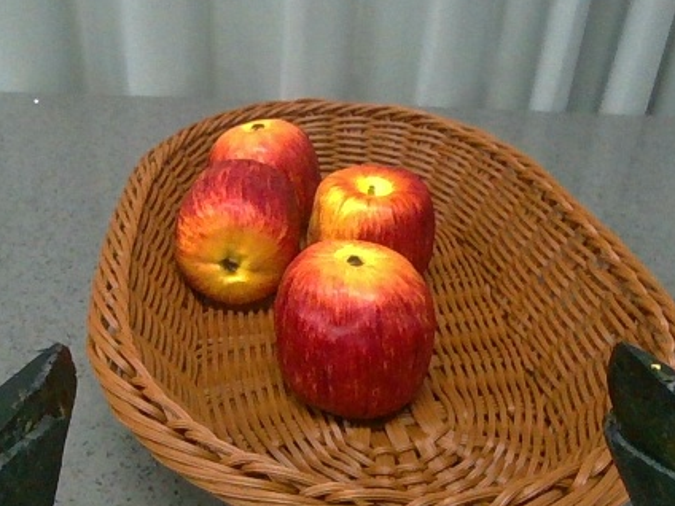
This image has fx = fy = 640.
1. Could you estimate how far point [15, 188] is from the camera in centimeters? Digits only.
45.1
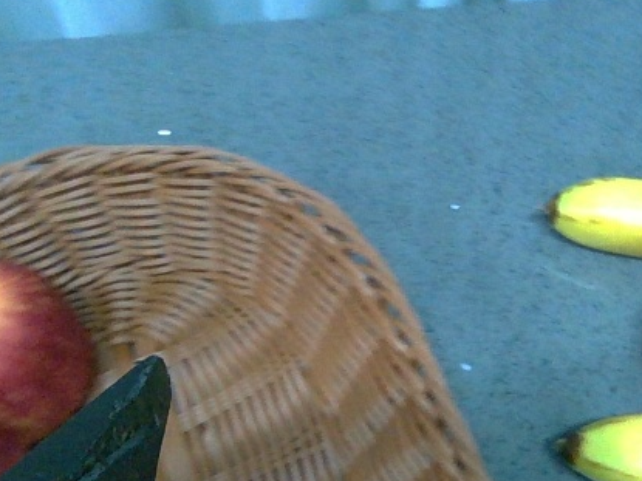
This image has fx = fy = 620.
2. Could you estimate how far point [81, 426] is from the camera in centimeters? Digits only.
8.3
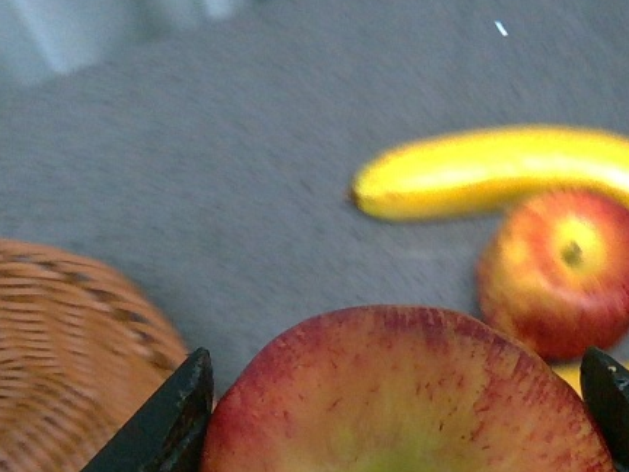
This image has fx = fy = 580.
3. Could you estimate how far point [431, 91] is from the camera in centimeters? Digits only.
37.6
